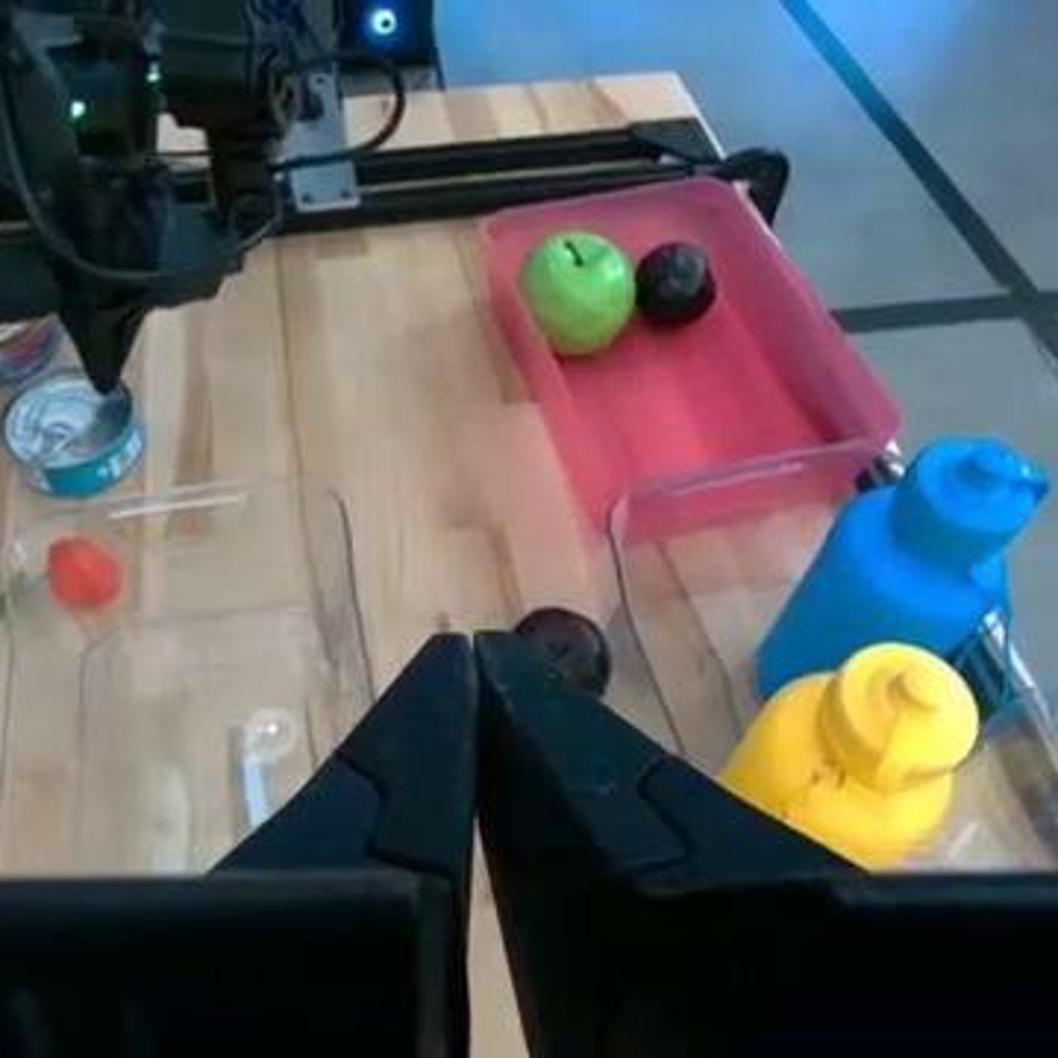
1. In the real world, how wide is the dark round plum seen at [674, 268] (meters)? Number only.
0.049
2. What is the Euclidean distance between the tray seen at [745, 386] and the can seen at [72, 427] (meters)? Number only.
0.448
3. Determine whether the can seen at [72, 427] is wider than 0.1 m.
Nope
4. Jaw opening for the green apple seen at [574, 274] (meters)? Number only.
0.073
